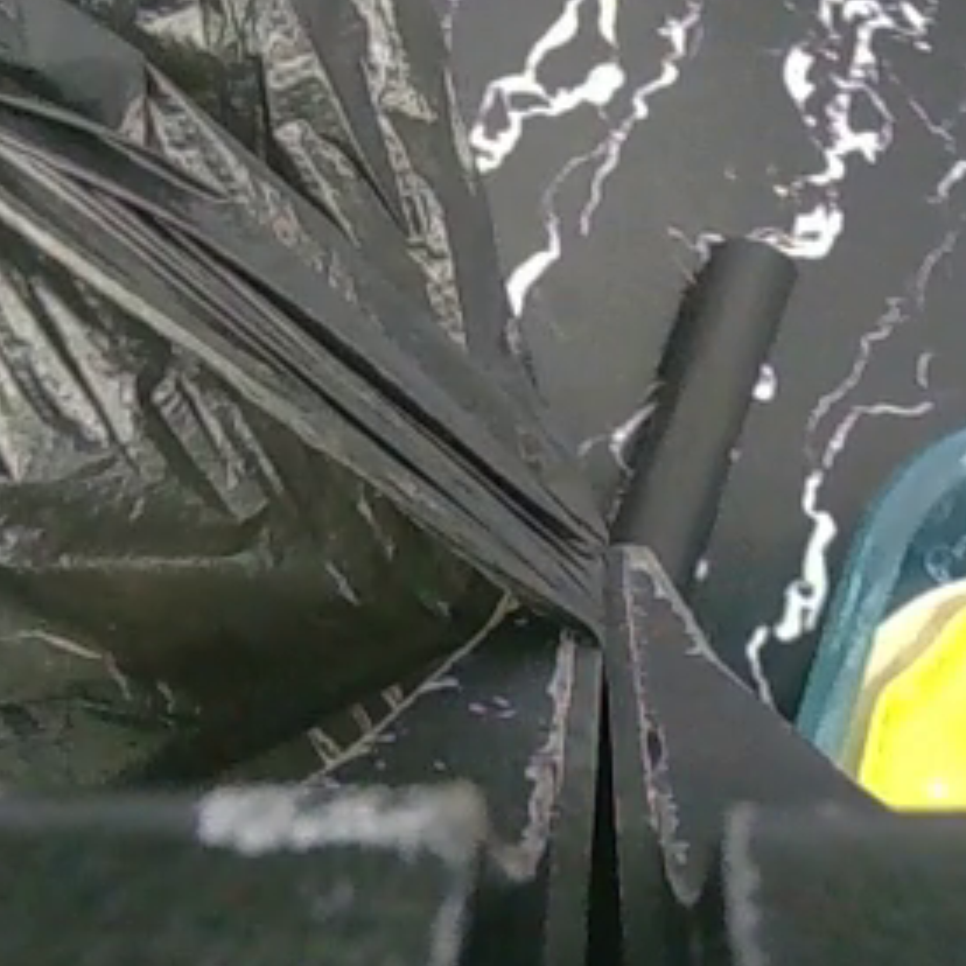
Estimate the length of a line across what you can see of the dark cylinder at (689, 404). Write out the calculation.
Actual span ≈ 3.3 cm
Edges: (658, 394), (745, 422)
Apparent span = √((745 - 658)² + (422 - 394)²) = 91 px
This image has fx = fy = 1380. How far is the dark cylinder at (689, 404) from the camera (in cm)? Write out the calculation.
Distance from the camera = focal length · actual span / apparent span = 1380 · 3.3 / 91 = 50.0 cm
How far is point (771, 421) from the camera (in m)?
0.530
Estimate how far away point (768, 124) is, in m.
0.577
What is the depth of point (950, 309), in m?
0.569
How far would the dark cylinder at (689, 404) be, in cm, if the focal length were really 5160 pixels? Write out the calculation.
Distance from the camera = focal length · actual span / apparent span = 5160 · 3.3 / 91 = 187.1 cm
